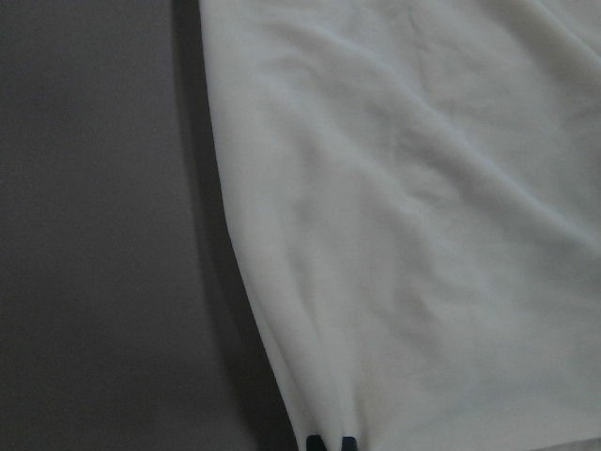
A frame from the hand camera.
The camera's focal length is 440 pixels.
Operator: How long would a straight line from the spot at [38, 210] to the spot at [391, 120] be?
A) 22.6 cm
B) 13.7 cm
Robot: B
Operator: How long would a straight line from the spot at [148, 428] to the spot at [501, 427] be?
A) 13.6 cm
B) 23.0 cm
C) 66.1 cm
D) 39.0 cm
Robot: A
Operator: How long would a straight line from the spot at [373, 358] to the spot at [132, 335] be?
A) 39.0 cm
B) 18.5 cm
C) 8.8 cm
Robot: C
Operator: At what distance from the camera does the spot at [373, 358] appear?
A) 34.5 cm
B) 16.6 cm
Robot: B
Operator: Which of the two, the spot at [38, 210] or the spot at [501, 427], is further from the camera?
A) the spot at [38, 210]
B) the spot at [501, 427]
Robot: B
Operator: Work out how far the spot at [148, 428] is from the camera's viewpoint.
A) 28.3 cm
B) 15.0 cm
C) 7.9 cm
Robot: B
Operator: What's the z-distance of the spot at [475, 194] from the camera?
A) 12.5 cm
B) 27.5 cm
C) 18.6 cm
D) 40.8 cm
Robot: C
